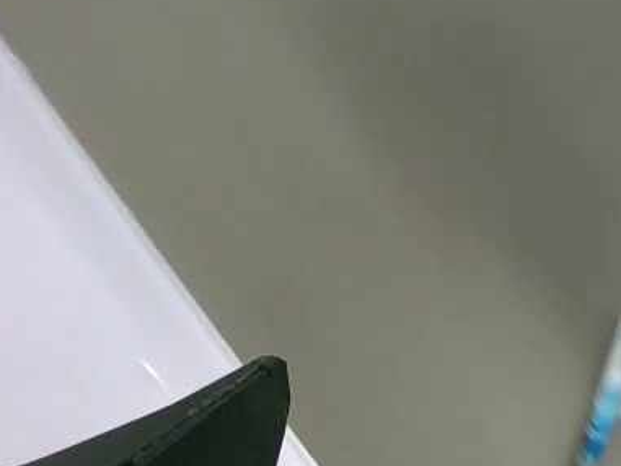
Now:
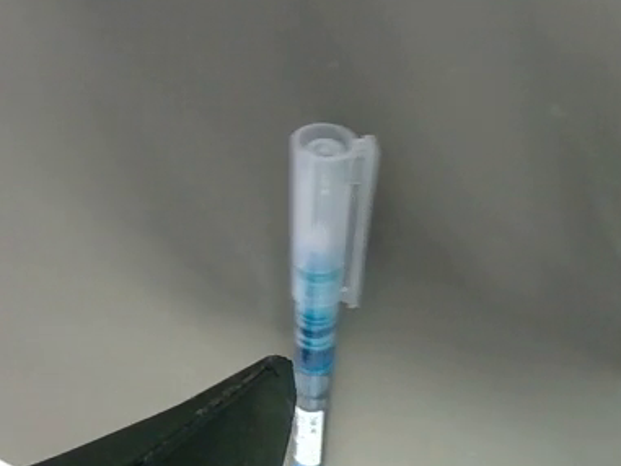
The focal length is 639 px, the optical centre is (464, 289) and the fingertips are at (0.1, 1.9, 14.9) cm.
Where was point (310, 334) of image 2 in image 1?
[597, 432]
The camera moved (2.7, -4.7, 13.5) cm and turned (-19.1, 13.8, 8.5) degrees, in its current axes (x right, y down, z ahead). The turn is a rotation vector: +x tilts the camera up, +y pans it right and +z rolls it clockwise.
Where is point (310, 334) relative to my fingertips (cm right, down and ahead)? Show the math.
Same point in image 1: (597, 432)
Lens distortion: small
Corrected for the turn = (597, 432) rotated by (19.1, -13.8, -8.5) degrees = (443, 206)
Disparity in x = 443 - 310 = 133 px
Pixels from centre = 443 - 464 = -21 px
Depth = (focal length × move right - pixels from centre × move ahead) / disparity = (639 × 2.7 - (-21) × 13.5) / 133 = (1725.3 - (-283.5)) / 133 = 2008.8 / 133 = 15.1 cm
Right of the camera = (x - centre x) × depth / focal length = (310 - 464) × 15.1 / 639 = -3.6 cm
Down from the camera = (y - centre y) × depth / focal length = (334 - 289) × 15.1 / 639 = 1.1 cm
Offset = (right, down, depth) - fingertips = (-3.6, 1.1, 15.1) - (0.1, 1.9, 14.9) = (-3.7, -0.8, 0.2) cm
Between the fingers? maybe
